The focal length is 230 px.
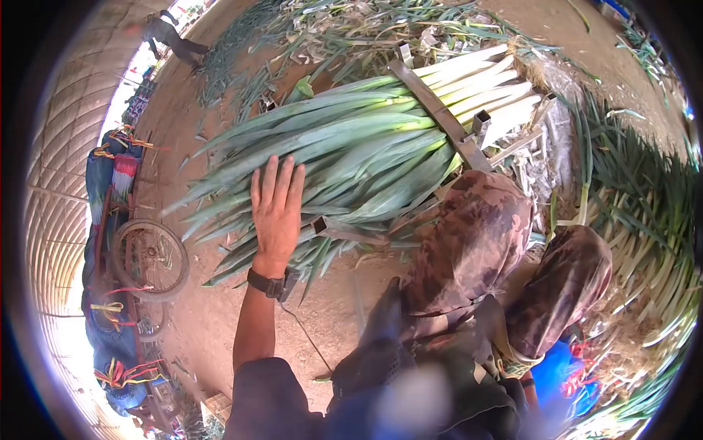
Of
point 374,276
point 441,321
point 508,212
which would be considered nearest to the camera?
point 508,212

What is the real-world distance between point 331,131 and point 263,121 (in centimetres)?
14.0

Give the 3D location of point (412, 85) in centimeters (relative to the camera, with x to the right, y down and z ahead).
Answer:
(10.6, -32.3, 44.6)

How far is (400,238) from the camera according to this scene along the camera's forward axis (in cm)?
79.1

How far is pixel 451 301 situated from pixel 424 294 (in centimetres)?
5.3

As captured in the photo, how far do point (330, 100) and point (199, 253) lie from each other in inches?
56.34

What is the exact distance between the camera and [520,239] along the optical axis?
0.948ft

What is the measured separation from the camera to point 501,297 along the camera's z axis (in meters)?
0.67

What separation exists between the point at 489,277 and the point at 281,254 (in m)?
0.36

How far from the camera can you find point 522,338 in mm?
314

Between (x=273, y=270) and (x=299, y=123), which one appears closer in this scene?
(x=273, y=270)

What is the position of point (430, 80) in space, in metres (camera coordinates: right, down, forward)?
(0.157, -0.357, 0.461)

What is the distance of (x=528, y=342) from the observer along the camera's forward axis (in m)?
0.30

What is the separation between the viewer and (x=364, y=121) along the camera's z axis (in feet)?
1.19

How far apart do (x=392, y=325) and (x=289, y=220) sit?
0.23m

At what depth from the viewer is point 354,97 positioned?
42.1cm

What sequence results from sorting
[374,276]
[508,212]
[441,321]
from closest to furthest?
[508,212] < [441,321] < [374,276]

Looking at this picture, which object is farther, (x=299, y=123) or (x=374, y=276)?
(x=374, y=276)

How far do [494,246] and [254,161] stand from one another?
398mm

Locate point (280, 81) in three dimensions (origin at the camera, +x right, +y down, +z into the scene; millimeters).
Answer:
(-552, -900, 1142)

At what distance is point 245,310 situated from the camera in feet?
1.08

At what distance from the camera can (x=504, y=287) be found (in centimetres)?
66.9
